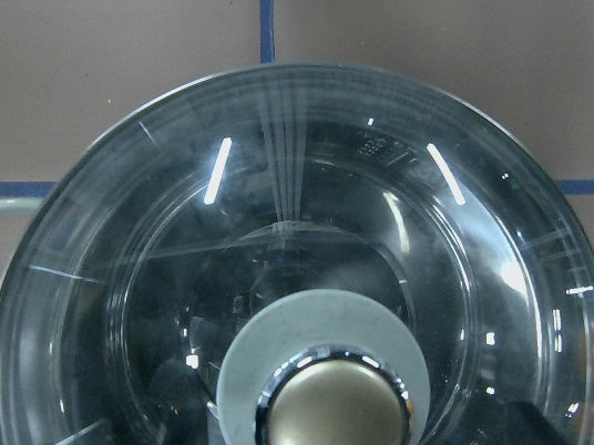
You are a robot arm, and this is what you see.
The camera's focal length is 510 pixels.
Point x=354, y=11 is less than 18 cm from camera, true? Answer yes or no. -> no
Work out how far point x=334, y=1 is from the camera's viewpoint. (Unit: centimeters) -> Approximately 33.0 cm.
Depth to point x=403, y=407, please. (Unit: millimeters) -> About 135 mm from the camera.
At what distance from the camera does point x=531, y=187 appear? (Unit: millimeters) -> That's 189 mm.
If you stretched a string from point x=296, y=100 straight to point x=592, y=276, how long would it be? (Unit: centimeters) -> Roughly 13.0 cm in a straight line.
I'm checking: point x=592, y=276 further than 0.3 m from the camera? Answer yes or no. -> no
